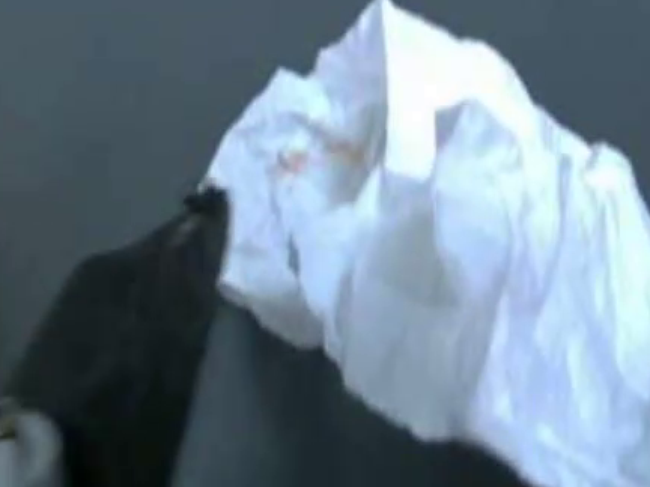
From the lens, the point at column 5, row 251 is about 15.3 centimetres away.
For the point at column 351, row 415 versus the point at column 328, row 254, the deeper object is the point at column 351, row 415.
From the lens, the point at column 375, row 193 is about 10.5 centimetres away.
